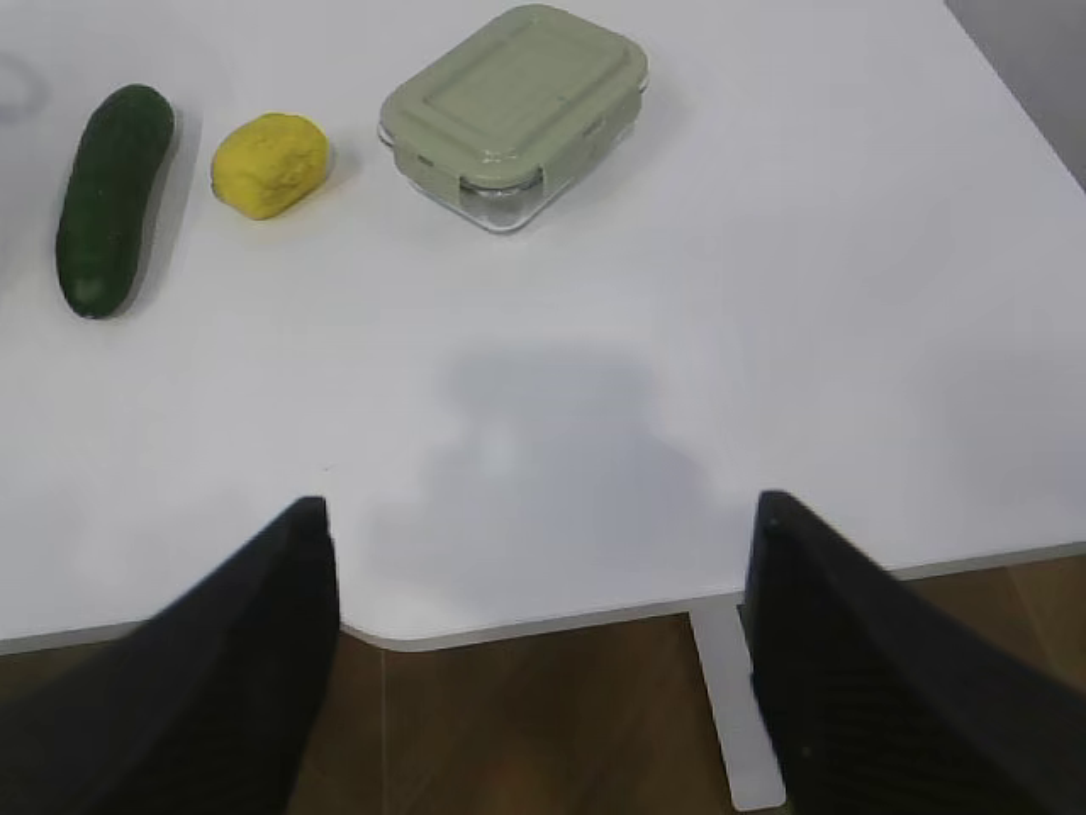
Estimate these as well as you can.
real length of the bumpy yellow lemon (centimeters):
7
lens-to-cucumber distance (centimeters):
47
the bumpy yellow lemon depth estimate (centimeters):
45
